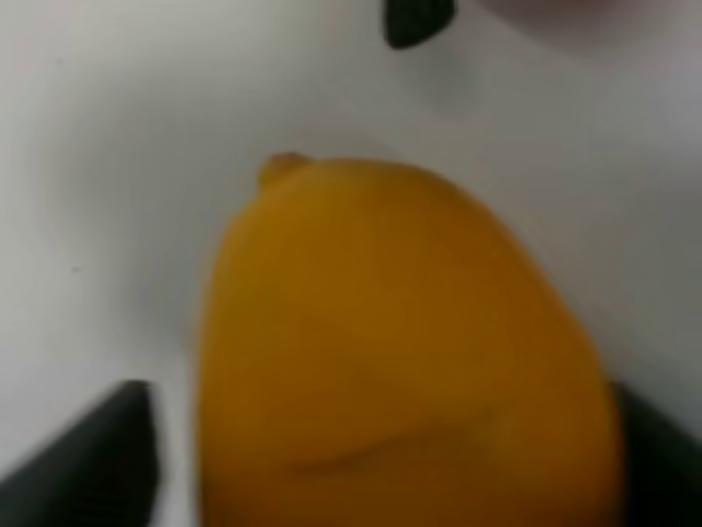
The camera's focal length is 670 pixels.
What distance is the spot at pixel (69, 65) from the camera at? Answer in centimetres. Estimated at 15.4 centimetres.
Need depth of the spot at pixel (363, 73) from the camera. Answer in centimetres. It's 13.4 centimetres away.
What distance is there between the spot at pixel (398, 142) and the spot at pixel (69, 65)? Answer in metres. 0.080 metres
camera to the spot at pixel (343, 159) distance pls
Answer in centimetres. Depth: 11.0 centimetres.
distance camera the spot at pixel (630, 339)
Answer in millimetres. Close to 122 millimetres.
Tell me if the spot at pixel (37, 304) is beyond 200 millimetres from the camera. no
